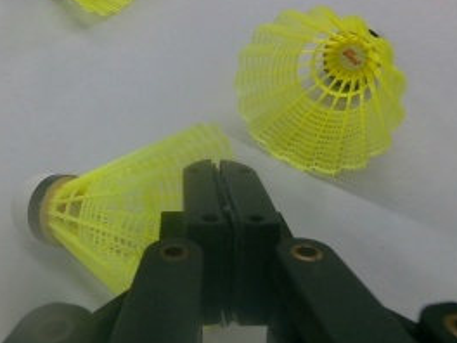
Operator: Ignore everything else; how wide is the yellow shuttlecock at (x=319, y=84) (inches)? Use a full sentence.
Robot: The width across the yellow shuttlecock at (x=319, y=84) works out to 2.4 inches.
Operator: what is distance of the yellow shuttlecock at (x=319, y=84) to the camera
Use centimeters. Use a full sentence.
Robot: The yellow shuttlecock at (x=319, y=84) has a depth from the camera of 18.1 centimeters.
